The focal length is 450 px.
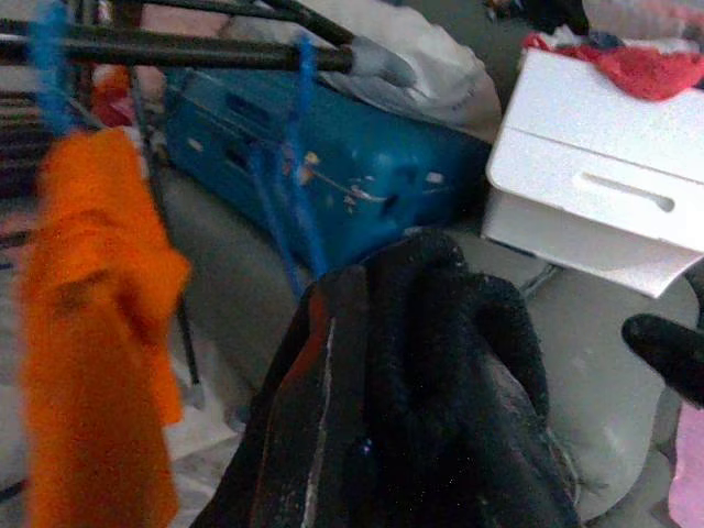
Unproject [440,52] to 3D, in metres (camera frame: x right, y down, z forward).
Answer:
(0.137, -0.348, 0.719)

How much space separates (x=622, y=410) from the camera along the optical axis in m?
0.53

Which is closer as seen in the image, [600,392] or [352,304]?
[352,304]

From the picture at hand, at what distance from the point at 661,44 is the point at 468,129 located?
0.34 metres

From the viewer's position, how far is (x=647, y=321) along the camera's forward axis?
201 mm

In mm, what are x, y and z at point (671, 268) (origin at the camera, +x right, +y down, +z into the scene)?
(495, 5, 692)

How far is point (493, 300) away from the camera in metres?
0.08

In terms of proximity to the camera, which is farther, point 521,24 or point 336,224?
point 521,24

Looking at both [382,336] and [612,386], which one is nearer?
[382,336]

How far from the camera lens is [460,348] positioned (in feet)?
0.22

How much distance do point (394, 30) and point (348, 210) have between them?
32.2cm

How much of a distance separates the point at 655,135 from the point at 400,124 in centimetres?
37.3

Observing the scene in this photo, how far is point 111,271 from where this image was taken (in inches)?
10.00

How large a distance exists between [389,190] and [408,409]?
0.63 m

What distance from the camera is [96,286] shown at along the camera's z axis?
24.9 centimetres

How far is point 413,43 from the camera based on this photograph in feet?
2.32

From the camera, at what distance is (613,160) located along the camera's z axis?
24.79 inches
